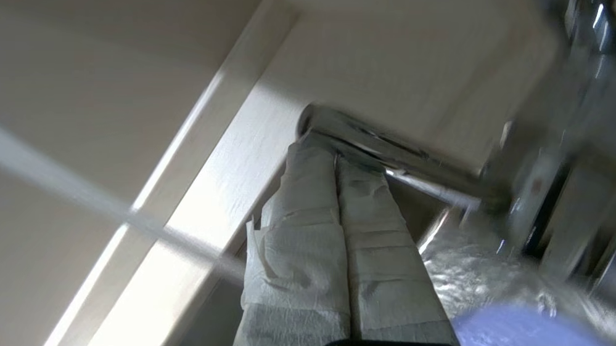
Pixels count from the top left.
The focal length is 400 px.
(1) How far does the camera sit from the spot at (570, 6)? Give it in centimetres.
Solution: roughly 12.3 centimetres
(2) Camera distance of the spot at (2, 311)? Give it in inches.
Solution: roughly 18.7 inches
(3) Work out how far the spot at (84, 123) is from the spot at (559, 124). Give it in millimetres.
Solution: roughly 460 millimetres
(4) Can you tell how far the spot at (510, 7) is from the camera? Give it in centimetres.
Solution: roughly 25.4 centimetres
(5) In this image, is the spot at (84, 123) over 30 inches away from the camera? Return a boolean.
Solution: false
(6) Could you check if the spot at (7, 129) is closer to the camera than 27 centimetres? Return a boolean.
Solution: false
